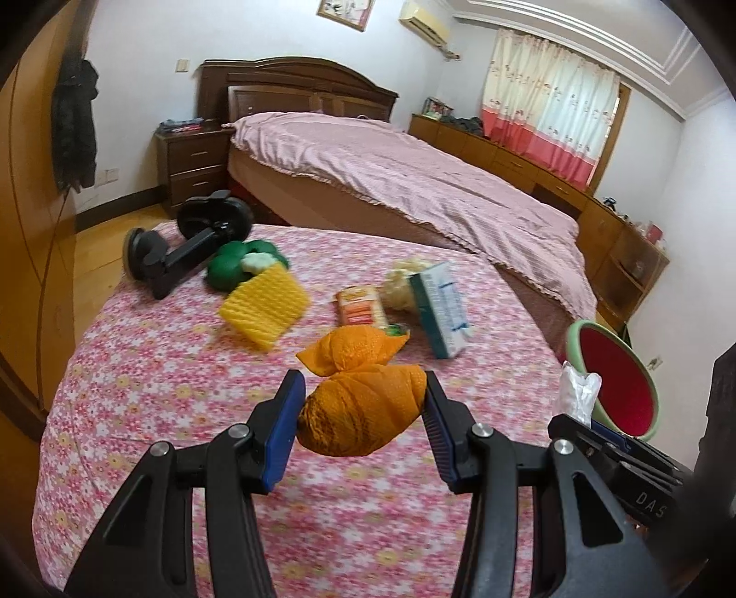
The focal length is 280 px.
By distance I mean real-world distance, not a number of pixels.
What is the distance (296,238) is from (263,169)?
109.9 cm

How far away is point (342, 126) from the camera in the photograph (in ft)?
5.684

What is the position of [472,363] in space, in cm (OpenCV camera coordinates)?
(11.4, 6.3, 28.2)

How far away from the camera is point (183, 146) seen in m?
1.143

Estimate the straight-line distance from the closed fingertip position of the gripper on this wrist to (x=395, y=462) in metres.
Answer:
0.102

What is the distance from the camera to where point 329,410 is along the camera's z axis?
0.328 ft

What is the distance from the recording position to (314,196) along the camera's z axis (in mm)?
1094

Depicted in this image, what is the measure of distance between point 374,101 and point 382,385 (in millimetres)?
3035

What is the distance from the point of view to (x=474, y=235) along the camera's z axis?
2.696 ft

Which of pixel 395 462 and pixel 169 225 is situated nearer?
pixel 395 462

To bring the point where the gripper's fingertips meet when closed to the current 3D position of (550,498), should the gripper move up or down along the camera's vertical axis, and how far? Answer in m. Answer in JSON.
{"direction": "down", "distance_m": 0.017}

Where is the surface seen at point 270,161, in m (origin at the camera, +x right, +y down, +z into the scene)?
(-0.453, -0.685, 1.184)

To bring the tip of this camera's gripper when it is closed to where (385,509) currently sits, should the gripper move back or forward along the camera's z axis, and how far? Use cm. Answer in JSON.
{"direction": "forward", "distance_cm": 2.6}

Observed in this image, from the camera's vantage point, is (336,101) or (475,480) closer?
(475,480)

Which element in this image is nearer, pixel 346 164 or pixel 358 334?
pixel 358 334

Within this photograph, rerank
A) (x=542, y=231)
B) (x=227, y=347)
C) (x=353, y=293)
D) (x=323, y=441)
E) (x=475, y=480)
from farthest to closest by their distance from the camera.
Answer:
(x=542, y=231) > (x=353, y=293) > (x=227, y=347) > (x=323, y=441) > (x=475, y=480)

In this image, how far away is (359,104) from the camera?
7.153ft

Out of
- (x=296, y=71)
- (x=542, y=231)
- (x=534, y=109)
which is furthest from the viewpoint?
(x=534, y=109)

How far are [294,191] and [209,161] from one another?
0.706 metres

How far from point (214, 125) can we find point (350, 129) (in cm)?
95.0

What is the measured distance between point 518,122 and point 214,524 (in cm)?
361.6

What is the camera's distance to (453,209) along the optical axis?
2.922 ft

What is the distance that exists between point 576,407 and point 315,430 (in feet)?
0.570

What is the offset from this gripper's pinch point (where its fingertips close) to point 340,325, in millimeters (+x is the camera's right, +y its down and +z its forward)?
(-24, -14, 151)

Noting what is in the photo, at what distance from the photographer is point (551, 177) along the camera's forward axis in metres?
2.264

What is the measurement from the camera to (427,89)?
2.783 meters

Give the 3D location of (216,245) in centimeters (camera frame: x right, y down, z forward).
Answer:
(-17.4, -6.9, 29.5)
